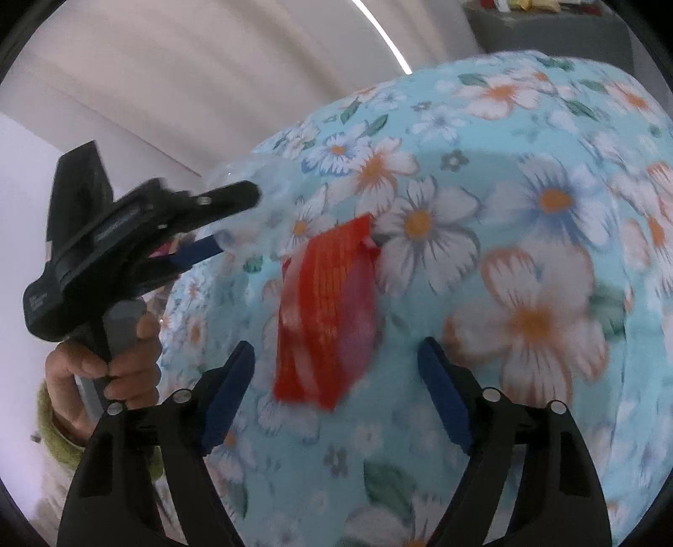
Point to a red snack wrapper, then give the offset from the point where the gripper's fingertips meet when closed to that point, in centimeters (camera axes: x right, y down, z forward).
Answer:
(328, 312), offset (-0.4, -2.0, -0.1)

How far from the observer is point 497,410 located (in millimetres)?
64

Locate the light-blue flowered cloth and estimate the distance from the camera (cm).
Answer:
(526,211), 10.1 cm

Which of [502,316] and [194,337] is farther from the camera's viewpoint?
[194,337]

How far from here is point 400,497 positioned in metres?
0.087

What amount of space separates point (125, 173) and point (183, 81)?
1.535 ft

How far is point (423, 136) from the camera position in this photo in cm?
16.0

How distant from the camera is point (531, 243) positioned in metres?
0.095

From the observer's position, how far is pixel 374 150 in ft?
0.609

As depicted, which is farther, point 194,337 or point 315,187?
point 194,337

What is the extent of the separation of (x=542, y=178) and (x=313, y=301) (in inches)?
5.62

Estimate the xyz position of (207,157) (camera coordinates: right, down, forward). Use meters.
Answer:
(-0.615, -0.581, 1.053)

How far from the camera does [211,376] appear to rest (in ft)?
0.285

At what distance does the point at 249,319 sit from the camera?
0.207 meters

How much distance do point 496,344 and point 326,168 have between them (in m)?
0.193

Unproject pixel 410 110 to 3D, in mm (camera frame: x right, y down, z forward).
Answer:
(64, -141, 179)

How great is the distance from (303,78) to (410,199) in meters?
0.918

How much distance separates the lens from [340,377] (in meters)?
0.126
